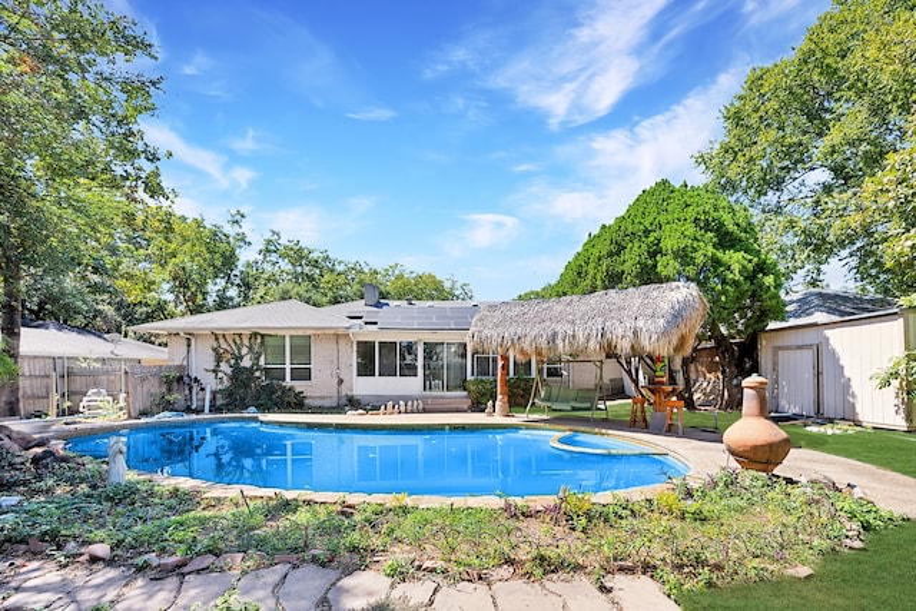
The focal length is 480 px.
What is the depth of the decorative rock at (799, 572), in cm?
363.5
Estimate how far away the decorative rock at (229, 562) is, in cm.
371.1
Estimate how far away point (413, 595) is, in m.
3.308
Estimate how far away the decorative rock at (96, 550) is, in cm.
385.0
